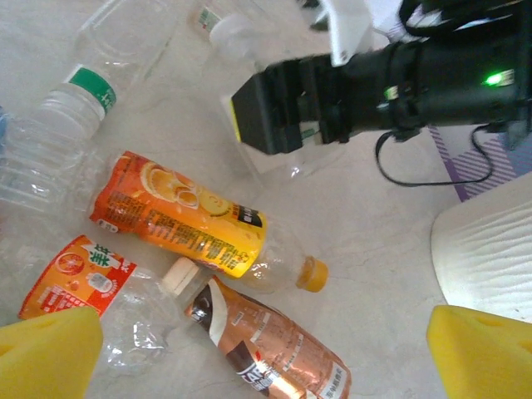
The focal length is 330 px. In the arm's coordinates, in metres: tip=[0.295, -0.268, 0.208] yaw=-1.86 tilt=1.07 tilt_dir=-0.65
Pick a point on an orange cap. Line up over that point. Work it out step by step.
Orange cap: pixel (314, 270)
Spot straight below the gripper: (141, 353)
Offset right in the image ≈ 0.140 m
Offset up in the image ≈ 0.072 m
Image right, in the arm's axes = (cos(yaw), sin(yaw)) = (cos(-1.86), sin(-1.86)) = (-0.285, -0.958)
Image up, in the arm's axes = (-sin(yaw), cos(yaw)) = (0.958, -0.285)
Move = offset right · image right + offset up · image up = 0.140 · (-0.285, -0.958) + 0.072 · (0.958, -0.285) = (0.029, -0.155) m
Goal = tip + move = (0.295, -0.268) + (0.029, -0.155) = (0.324, -0.423) m
Length of the move = √(0.029² + (-0.155)²) = 0.158 m
Lined up to begin with (within 0.02 m)? 0.158 ≥ 0.02, so no
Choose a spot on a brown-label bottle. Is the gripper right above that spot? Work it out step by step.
Brown-label bottle: pixel (276, 357)
Spot straight below the gripper: (141, 353)
Offset right in the image ≈ 0.095 m
Offset up in the image ≈ 0.001 m
Image right, in the arm's axes = (cos(yaw), sin(yaw)) = (cos(-1.86), sin(-1.86)) = (-0.285, -0.958)
Image up, in the arm's axes = (-sin(yaw), cos(yaw)) = (0.958, -0.285)
Move = offset right · image right + offset up · image up = 0.095 · (-0.285, -0.958) + 0.001 · (0.958, -0.285) = (-0.026, -0.091) m
Goal = tip + move = (0.295, -0.268) + (-0.026, -0.091) = (0.269, -0.359) m
Length of the move = √((-0.026)² + (-0.091)²) = 0.095 m
Lined up (within 0.02 m)? 0.095 ≥ 0.02, so no
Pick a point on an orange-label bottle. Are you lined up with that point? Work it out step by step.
Orange-label bottle: pixel (150, 201)
Spot straight below the gripper: (141, 353)
Offset right in the image ≈ -0.012 m, after correcting for the viewing angle (in raw pixels, the point is right of the landing spot)
Offset up in the image ≈ 0.096 m
Image right, in the arm's axes = (cos(yaw), sin(yaw)) = (cos(-1.86), sin(-1.86)) = (-0.285, -0.958)
Image up, in the arm's axes = (-sin(yaw), cos(yaw)) = (0.958, -0.285)
Move = offset right · image right + offset up · image up = -0.012 · (-0.285, -0.958) + 0.096 · (0.958, -0.285) = (0.095, -0.016) m
Goal = tip + move = (0.295, -0.268) + (0.095, -0.016) = (0.390, -0.284) m
Length of the move = √(0.095² + (-0.016)²) = 0.096 m
Lined up (within 0.02 m)? 0.096 ≥ 0.02, so no
